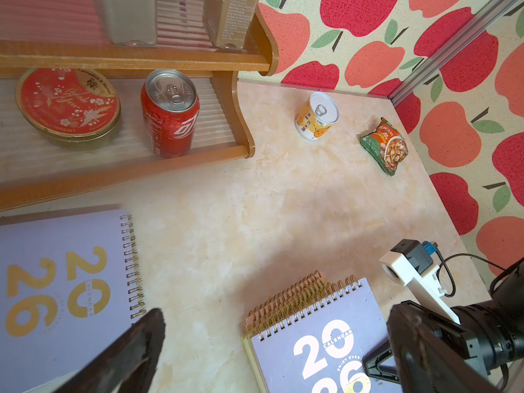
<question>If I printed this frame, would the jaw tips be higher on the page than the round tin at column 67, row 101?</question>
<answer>No.</answer>
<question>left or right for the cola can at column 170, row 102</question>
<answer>Left.</answer>
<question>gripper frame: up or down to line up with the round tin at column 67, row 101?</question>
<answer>Up.</answer>
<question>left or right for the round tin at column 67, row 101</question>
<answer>Left.</answer>
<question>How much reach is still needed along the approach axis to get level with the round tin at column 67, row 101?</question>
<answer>About 22.4 cm.</answer>
